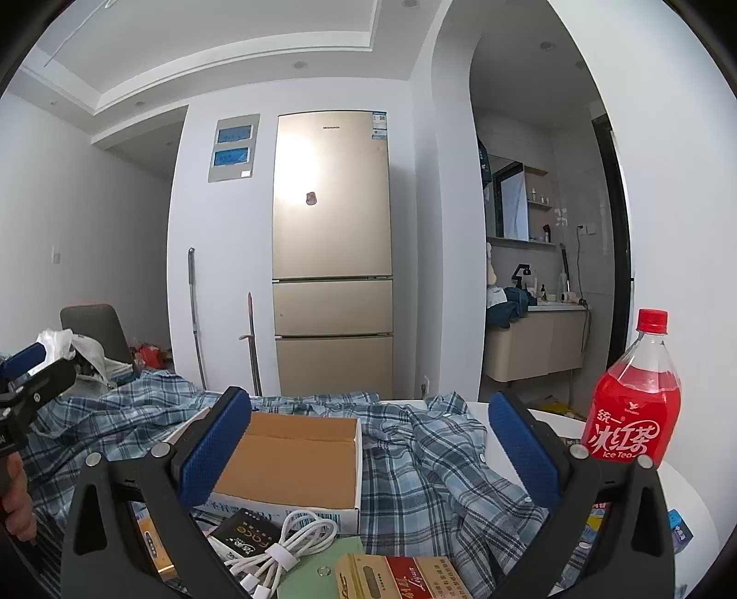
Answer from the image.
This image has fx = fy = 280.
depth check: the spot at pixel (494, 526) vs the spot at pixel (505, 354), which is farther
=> The spot at pixel (505, 354).
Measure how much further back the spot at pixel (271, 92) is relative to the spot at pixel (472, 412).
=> Approx. 1.07 m.
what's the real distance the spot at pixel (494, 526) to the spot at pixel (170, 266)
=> Approx. 2.11 m.
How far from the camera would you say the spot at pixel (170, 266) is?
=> Approx. 1.60 m.
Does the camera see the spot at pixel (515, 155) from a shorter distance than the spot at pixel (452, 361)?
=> No.
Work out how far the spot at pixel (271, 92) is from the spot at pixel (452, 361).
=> Approx. 2.16 m.
